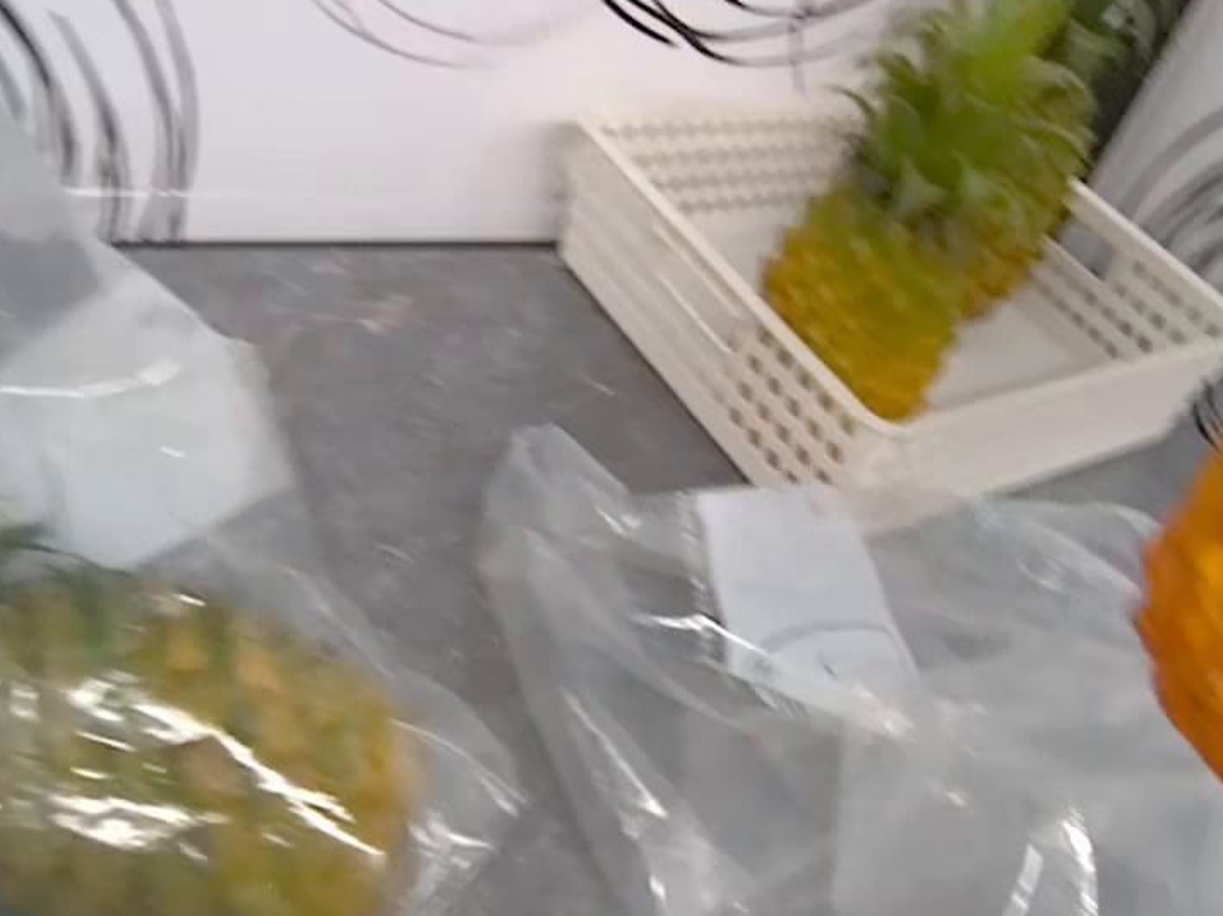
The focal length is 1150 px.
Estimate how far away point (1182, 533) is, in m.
0.236
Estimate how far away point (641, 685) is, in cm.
39.4
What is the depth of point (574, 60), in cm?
63.1
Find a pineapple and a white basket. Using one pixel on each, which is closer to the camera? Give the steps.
Pineapple: at (960, 177), depth ≈ 47.1 cm
White basket: at (1097, 327), depth ≈ 73.6 cm
Compare the depths: 47.1 < 73.6
Answer: pineapple
